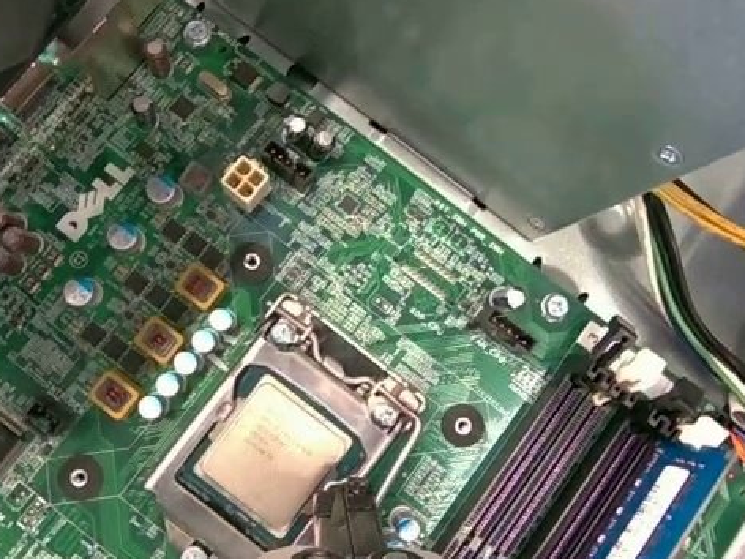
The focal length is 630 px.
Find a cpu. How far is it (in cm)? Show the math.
Pixel: (272, 453)
Opposite edges: (234, 501), (308, 406)
Size in the image = sqrt((308 - 234)^2 + (501 - 406)^2) = 120 px
Physical size: about 3.2 cm
Distance from the camera = focal length * physical size / size in the image = 630 * 3.2 / 120 = 16.8 cm
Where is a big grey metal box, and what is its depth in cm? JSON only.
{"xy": [466, 29], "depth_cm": 12.8}
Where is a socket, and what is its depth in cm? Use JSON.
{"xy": [343, 363], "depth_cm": 17.5}
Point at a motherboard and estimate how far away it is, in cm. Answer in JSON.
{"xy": [403, 253], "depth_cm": 18.2}
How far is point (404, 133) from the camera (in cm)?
18.8
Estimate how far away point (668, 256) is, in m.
0.174
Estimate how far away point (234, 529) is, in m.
0.165
